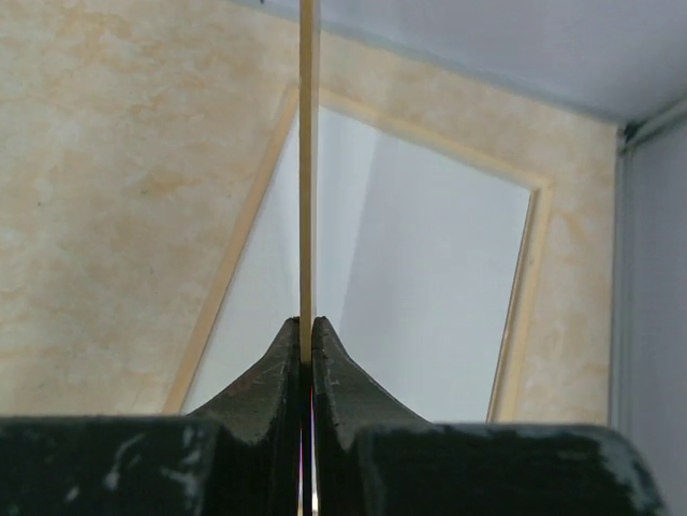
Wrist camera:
1. How far from the camera would you say the point at [246, 200] is?
about 19.6 inches
2. Compute the depth of the point at [239, 233] in camera coordinates.
about 19.2 inches
3. Range to the point at [70, 194]?
about 17.9 inches
